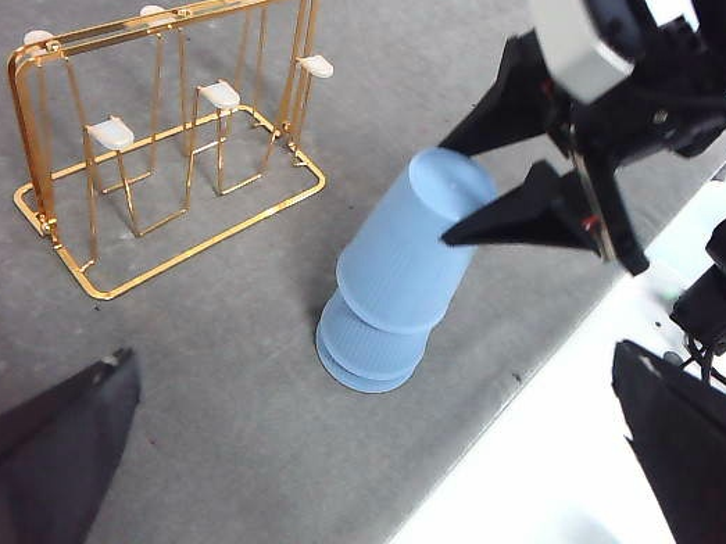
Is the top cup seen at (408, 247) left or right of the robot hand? Right.
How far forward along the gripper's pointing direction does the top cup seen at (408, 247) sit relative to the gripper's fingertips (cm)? Approx. 22.9 cm.
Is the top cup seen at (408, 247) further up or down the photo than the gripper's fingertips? Up.
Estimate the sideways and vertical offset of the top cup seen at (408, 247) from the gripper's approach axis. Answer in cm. 1.7 cm right and 7.6 cm down.
